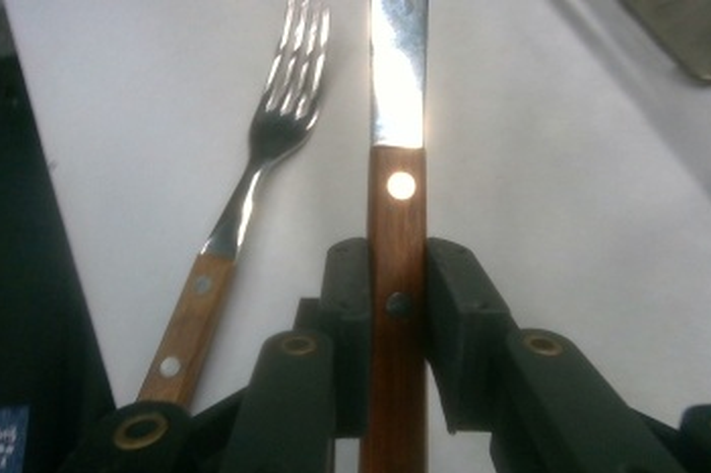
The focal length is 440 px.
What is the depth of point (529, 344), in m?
0.069
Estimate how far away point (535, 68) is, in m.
0.180
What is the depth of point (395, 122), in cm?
9.5
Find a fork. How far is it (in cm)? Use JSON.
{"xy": [287, 110], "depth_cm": 17.7}
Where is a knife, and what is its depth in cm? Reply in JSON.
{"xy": [395, 439], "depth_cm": 8.7}
